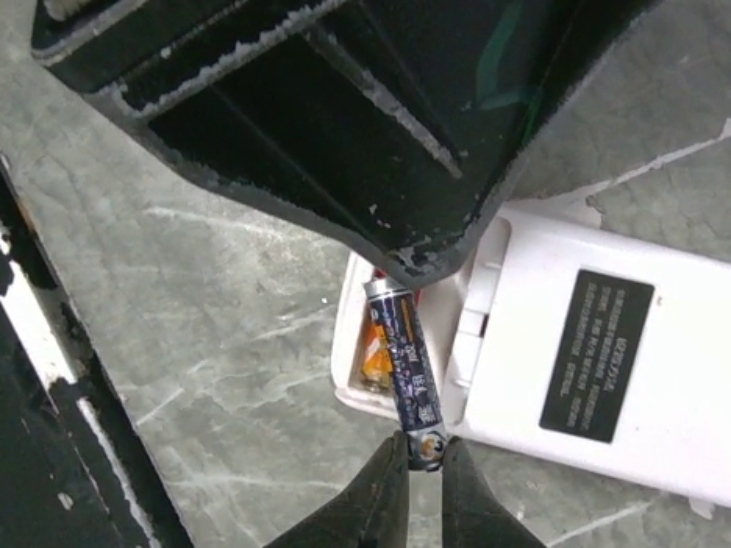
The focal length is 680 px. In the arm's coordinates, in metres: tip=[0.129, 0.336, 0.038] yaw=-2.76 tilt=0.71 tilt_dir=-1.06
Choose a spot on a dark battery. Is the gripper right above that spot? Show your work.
Dark battery: at (392, 305)
Where the gripper would land: (443, 426)
Offset right in the image ≈ -0.007 m
Offset up in the image ≈ 0.034 m
Image right, in the arm's axes = (cos(yaw), sin(yaw)) = (cos(-2.76), sin(-2.76)) = (-0.928, -0.372)
Image up, in the arm's axes = (-sin(yaw), cos(yaw)) = (0.372, -0.928)
Move = offset right · image right + offset up · image up = -0.007 · (-0.928, -0.372) + 0.034 · (0.372, -0.928) = (0.019, -0.029) m
Target = tip + move = (0.129, 0.336) + (0.019, -0.029) = (0.148, 0.307) m
Distance to move = √(0.019² + (-0.029)²) = 0.035 m
Lined up (within 0.02 m)? 0.035 ≥ 0.02, so no
